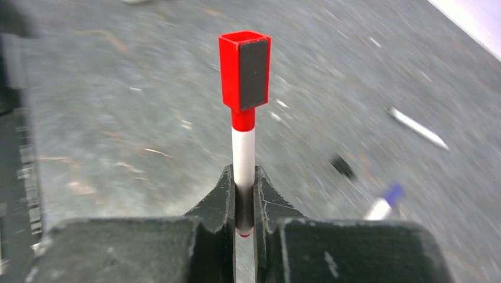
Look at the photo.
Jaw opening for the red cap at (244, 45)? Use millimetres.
16 millimetres

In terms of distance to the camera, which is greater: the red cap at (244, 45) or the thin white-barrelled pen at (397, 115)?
the thin white-barrelled pen

